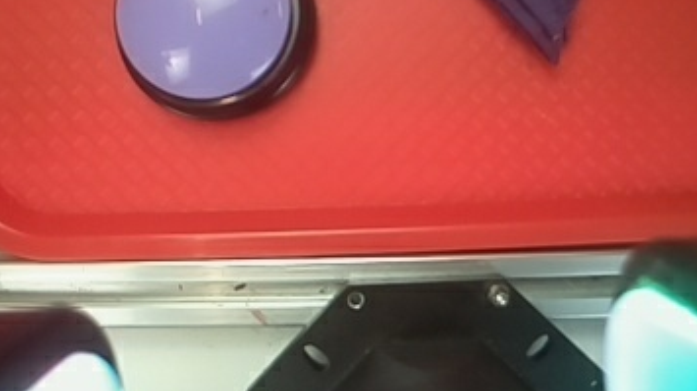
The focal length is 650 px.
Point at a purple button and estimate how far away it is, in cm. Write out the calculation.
Location: (216, 6)
Edges: (116, 18), (313, 18)
Apparent span = 313 - 116 = 197 px
Actual span ~ 8.1 cm
Distance = focal length * actual span / apparent span = 650 * 8.1 / 197 = 26.7 cm
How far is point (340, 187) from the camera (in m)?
0.29
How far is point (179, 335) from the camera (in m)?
0.29
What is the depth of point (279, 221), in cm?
28.9
